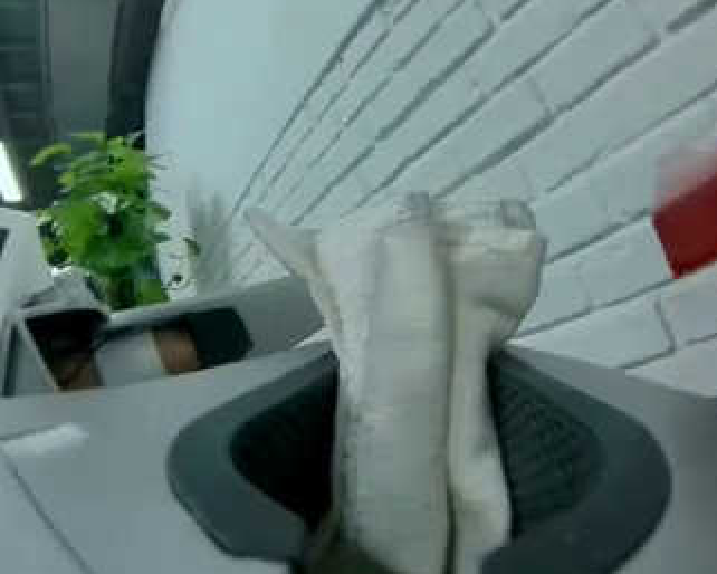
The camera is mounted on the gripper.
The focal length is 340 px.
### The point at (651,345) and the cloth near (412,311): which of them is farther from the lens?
point at (651,345)

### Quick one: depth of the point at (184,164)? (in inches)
56.7

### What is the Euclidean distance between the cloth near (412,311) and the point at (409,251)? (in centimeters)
1.7

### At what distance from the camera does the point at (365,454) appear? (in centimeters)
9.6

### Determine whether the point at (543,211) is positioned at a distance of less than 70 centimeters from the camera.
Yes

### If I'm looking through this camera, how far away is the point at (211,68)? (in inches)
40.0

